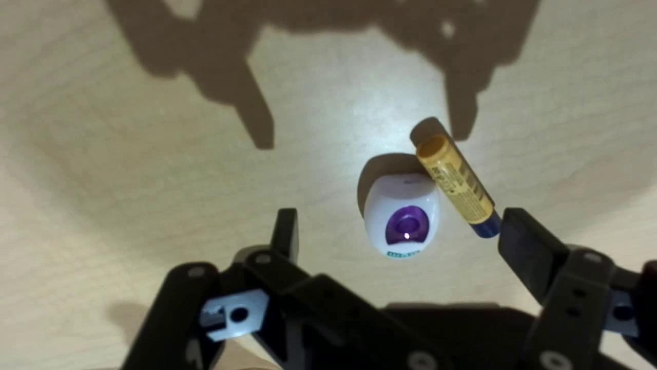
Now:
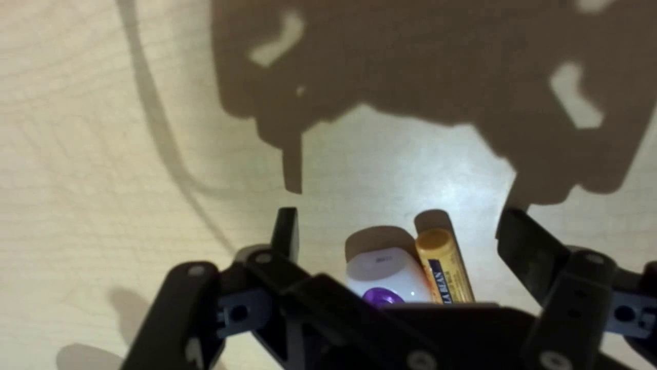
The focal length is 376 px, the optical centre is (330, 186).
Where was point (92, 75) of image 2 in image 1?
[33, 98]
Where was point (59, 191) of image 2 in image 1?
[27, 225]
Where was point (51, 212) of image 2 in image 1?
[23, 249]
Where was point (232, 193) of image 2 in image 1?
[209, 180]
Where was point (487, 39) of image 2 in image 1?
out of view
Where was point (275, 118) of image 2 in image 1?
[235, 97]
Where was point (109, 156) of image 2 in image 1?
[73, 176]
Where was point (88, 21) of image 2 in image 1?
[14, 42]
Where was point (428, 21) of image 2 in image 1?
out of view
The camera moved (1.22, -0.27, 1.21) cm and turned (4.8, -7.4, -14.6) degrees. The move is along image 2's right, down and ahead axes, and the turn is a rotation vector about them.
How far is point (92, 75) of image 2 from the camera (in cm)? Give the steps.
Same point in image 1: (33, 98)
Lens distortion: small
Without the rotation = (33, 98) rotated by (-4.8, 7.4, 14.6) degrees = (134, 78)
Disparity in x = 134 − 92 = 42 px
Pixels from centre = 134 − 330 = -196 px
Depth = (focal length × move right − pixels from centre × move ahead) ÷ disparity = (376 × 1.22 − (-196) × 1.21) ÷ 42 = (458.72 − (-237.16)) ÷ 42 = 695.88 ÷ 42 = 16.6 cm
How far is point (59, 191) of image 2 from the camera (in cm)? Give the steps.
Same point in image 1: (27, 225)
Lens distortion: small
Without the rotation = (27, 225) rotated by (-4.8, 7.4, 14.6) degrees = (95, 186)
Disparity in x = 95 − 59 = 36 px
Pixels from centre = 95 − 330 = -235 px
Depth = (focal length × move right − pixels from centre × move ahead) ÷ disparity = (376 × 1.22 − (-235) × 1.21) ÷ 36 = (458.72 − (-284.35)) ÷ 36 = 743.07 ÷ 36 = 20.6 cm
